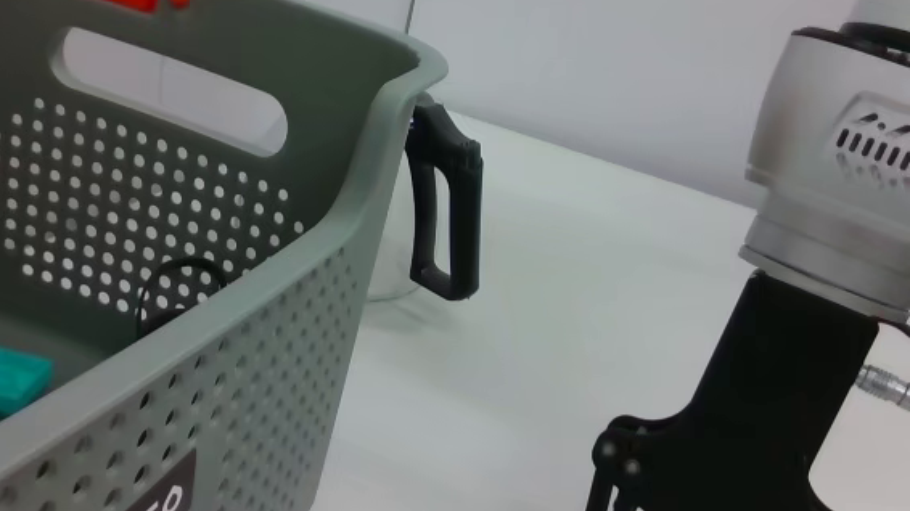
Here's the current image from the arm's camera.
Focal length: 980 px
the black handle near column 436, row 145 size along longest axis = 4.3 inches
